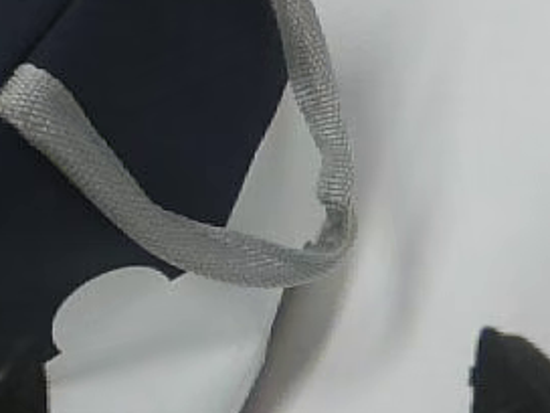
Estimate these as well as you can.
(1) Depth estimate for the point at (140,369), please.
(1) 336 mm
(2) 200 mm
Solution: (1)
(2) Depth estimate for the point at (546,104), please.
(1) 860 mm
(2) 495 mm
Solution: (2)
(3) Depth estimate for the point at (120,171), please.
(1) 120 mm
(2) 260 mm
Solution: (2)
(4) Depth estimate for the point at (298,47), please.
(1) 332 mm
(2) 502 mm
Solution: (1)
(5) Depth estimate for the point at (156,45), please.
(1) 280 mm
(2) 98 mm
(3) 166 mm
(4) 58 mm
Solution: (1)
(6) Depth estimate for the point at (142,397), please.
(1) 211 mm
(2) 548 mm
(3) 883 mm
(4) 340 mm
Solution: (4)
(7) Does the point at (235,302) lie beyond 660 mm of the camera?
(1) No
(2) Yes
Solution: (1)
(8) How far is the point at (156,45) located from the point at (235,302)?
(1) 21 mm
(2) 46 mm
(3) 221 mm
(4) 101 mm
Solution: (4)
